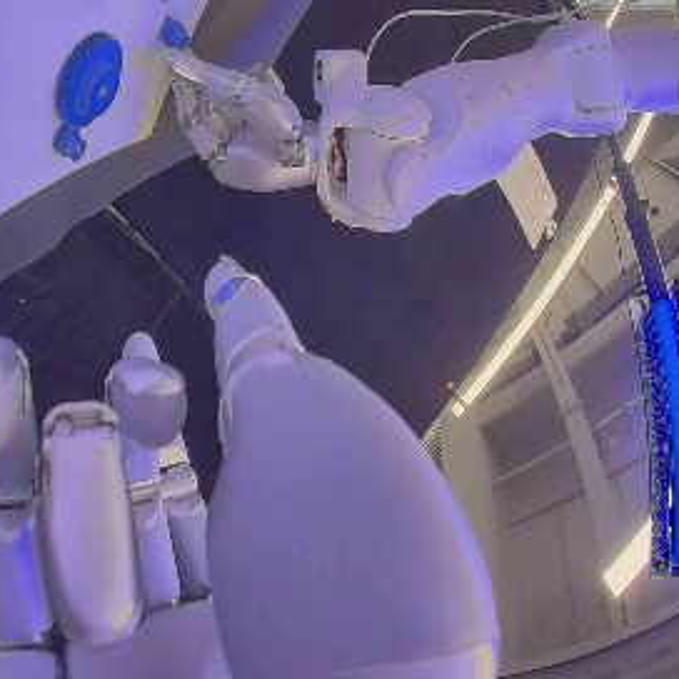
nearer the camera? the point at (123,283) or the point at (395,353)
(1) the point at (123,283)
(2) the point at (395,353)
1
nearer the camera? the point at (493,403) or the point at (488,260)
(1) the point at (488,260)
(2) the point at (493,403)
1
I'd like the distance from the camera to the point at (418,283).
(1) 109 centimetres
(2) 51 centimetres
1
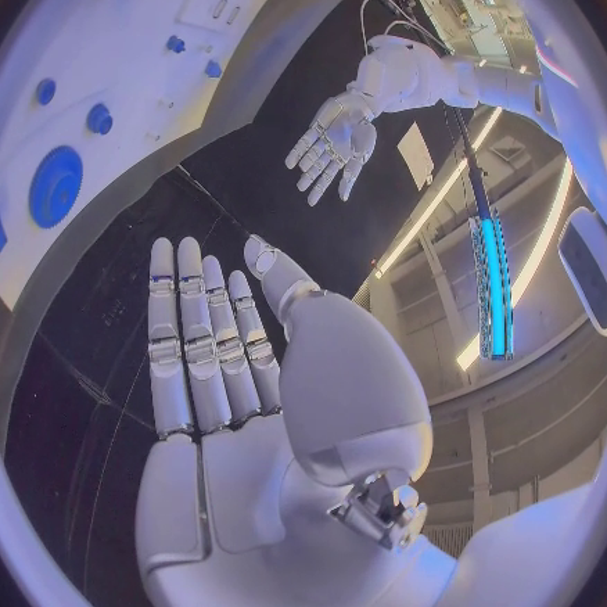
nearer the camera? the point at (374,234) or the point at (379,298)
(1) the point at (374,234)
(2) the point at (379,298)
1
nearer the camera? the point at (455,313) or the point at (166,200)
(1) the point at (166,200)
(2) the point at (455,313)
1
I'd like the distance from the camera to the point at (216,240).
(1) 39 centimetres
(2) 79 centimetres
2
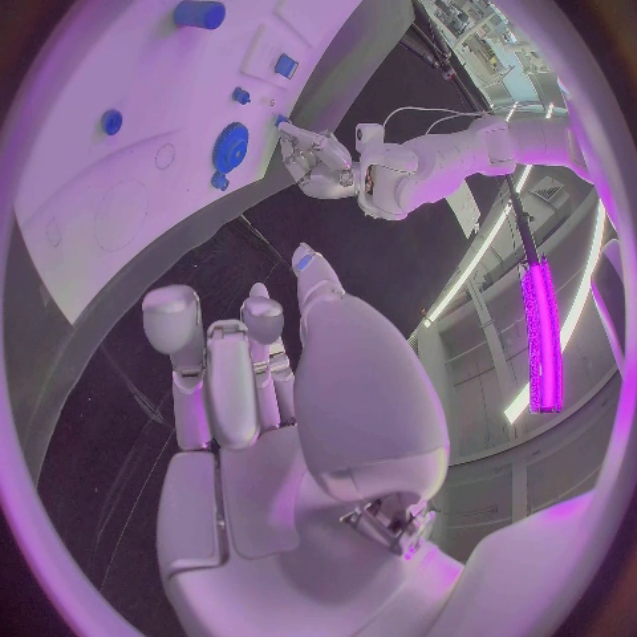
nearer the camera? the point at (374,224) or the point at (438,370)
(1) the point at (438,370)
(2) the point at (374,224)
2
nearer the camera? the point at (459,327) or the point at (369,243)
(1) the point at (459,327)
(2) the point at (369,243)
2
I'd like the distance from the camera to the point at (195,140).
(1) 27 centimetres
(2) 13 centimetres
2
